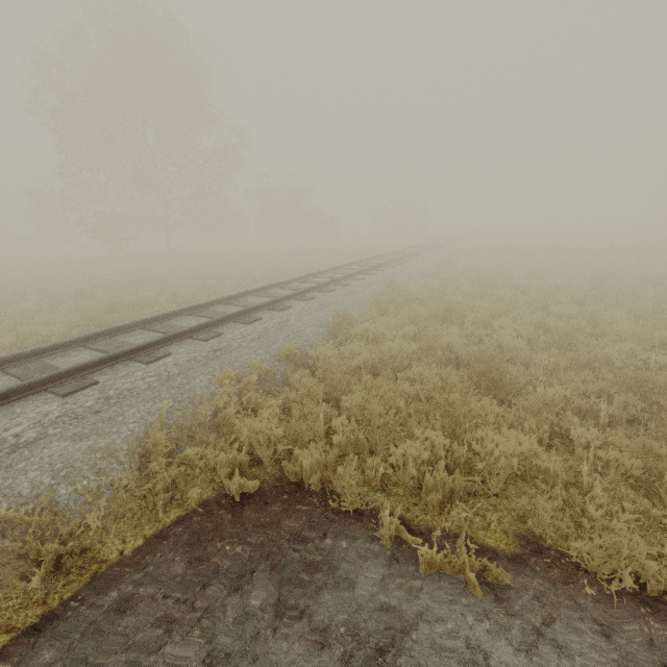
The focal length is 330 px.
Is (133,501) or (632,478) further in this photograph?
(632,478)

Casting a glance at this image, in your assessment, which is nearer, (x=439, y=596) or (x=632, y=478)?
(x=439, y=596)

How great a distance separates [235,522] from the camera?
3.44 metres

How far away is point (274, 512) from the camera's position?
3547mm

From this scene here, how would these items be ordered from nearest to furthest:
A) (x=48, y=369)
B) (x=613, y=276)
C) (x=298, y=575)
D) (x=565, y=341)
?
(x=298, y=575)
(x=48, y=369)
(x=565, y=341)
(x=613, y=276)

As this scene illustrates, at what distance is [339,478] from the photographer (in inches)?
149

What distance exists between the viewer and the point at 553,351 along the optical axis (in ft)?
21.5

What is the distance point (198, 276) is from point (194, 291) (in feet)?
10.0

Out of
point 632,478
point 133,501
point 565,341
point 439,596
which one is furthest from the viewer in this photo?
point 565,341

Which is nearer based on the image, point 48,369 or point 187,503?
point 187,503

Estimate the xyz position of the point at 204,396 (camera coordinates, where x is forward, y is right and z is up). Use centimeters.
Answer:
(479, -185, -91)

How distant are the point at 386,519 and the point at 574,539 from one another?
1.76 meters

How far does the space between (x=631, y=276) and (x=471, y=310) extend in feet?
26.9

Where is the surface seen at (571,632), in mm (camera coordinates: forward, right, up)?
(2500, 1785, -2238)

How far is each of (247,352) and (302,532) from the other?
3.72m

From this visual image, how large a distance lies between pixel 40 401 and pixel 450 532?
5360 mm

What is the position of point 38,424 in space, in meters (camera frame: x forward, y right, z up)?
(4.07, -3.61, -1.11)

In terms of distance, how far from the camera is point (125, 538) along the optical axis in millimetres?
3238

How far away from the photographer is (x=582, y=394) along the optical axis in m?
5.46

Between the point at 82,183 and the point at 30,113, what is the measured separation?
4.95 m

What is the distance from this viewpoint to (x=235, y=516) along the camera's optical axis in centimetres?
351

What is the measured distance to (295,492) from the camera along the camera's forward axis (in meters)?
3.79

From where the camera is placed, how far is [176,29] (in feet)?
68.3
